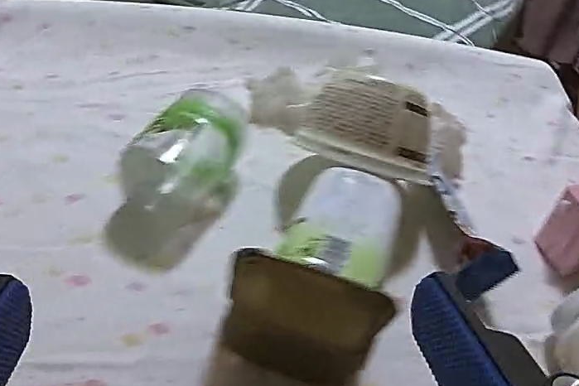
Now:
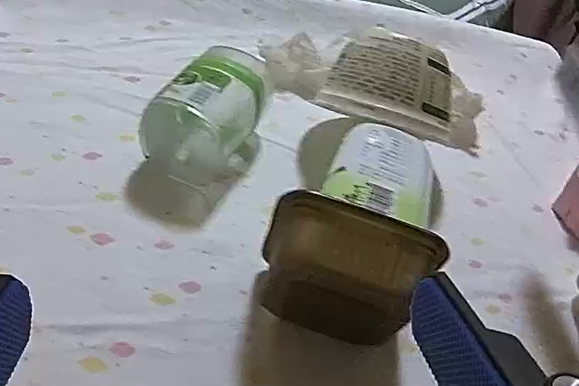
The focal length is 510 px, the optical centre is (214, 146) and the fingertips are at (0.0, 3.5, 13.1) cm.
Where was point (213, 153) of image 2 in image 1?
[187, 198]
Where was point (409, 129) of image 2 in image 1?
[380, 172]
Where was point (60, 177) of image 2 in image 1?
[42, 220]
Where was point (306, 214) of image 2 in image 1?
[259, 270]
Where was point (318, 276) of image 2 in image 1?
[272, 327]
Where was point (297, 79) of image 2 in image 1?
[280, 113]
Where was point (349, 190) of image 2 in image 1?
[306, 243]
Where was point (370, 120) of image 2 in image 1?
[341, 164]
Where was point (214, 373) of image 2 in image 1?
out of view
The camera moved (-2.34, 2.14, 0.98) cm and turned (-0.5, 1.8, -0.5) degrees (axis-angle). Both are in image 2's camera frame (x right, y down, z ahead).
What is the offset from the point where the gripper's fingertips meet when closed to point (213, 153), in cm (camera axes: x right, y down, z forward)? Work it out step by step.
In image 1: (187, 198)
Lens distortion: small
Without the rotation = (187, 198) rotated by (0.5, -1.8, 0.5) degrees = (170, 193)
Disparity in x = 170 − 213 = -43 px
Pixels from centre = 170 − 214 = -44 px
Depth = (focal length × move right − pixels from centre × move ahead) ÷ disparity = (510 × (-2.34) − (-44) × 0.98) ÷ (-43) = (-1193.4 − (-43.12)) ÷ (-43) = -1150.28 ÷ (-43) = 26.8 cm
Right of the camera = (x − centre x) × depth ÷ focal length = (213 − 214) × 26.8 ÷ 510 = -0.1 cm
Down from the camera = (y − centre y) × depth ÷ focal length = (153 − 146) × 26.8 ÷ 510 = 0.4 cm
Offset = (right, down, depth) − fingertips = (-0.1, 0.4, 26.8) − (0.0, 3.5, 13.1) = (-0.1, -3.1, 13.7) cm
Would closing now pinch that exact spot? no
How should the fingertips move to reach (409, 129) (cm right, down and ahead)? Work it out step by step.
In image 1: (380, 172)
Lens distortion: too large to triangulate
Depth by eye ≈ 25.6 cm
Right of the camera ≈ 10.3 cm
Down from the camera ≈ -0.9 cm
Offset = (right, down, depth) − fingertips = (10.3, -0.9, 25.6) − (0.0, 3.5, 13.1) = (10.3, -4.4, 12.5) cm
Would closing now pinch that exact spot? no
